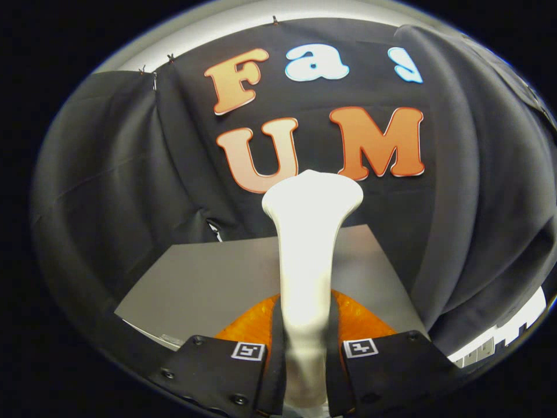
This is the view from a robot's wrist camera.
Query: Which is further off, the grey tabletop at <207, 284> or the spot at <413, 147>?
Result: The spot at <413, 147>.
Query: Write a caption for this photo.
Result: A gripper holds up a smooth white object in front of a dark curtain with colourful letters on it.
Query: Find out if the spot at <422, 237> is farther than 100 cm from the camera
Write 1 for yes and 0 for no.
Result: 0
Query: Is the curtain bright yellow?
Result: No, the curtain is black.
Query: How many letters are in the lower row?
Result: Two letters
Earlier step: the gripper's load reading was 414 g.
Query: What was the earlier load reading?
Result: The earlier load reading was 414 g.
